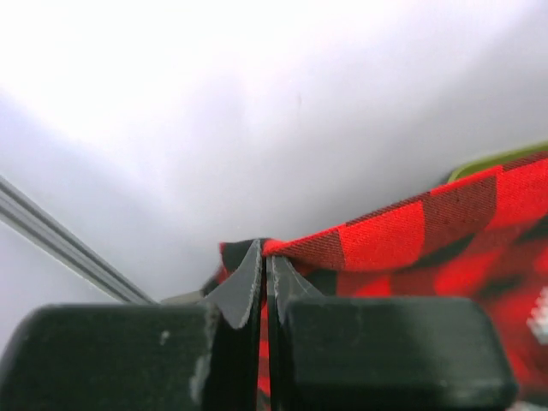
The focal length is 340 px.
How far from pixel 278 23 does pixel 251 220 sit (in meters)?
0.32

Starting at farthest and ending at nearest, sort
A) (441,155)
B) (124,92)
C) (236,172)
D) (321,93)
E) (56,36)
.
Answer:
(441,155)
(236,172)
(321,93)
(124,92)
(56,36)

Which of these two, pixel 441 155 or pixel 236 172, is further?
pixel 441 155

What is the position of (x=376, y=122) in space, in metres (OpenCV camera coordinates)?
(0.143, -0.120, 0.472)

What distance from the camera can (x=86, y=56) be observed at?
33.8cm

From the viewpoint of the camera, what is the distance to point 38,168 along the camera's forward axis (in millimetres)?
426

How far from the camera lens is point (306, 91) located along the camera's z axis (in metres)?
0.42

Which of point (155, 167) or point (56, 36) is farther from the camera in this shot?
point (155, 167)

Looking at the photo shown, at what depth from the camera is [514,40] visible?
419mm

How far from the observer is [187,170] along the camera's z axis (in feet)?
1.56

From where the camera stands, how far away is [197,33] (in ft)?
1.13

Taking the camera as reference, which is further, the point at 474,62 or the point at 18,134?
the point at 474,62

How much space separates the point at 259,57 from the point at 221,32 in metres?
0.05

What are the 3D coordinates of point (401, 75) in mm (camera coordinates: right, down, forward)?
(161, -168, 426)

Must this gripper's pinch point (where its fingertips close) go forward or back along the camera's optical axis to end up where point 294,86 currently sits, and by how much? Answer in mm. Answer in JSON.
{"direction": "forward", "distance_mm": 260}

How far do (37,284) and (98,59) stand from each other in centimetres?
31.2

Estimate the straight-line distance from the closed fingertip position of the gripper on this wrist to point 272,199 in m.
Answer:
0.40

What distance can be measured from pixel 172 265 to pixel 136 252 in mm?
77

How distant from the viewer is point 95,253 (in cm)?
56.4

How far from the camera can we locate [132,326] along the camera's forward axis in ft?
0.11

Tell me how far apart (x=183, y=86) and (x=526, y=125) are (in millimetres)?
533

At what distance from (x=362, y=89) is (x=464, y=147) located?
23.6 centimetres

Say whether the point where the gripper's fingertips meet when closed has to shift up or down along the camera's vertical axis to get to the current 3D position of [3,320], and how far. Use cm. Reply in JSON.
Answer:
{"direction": "down", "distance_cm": 11.4}

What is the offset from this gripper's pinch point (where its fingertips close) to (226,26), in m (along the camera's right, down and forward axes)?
(-0.046, -0.204, 0.195)

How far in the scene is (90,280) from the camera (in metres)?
0.56

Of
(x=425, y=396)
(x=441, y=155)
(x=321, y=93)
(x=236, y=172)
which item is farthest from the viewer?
(x=441, y=155)

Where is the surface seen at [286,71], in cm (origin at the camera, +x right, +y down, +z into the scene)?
(1.4, -15.9, 39.3)
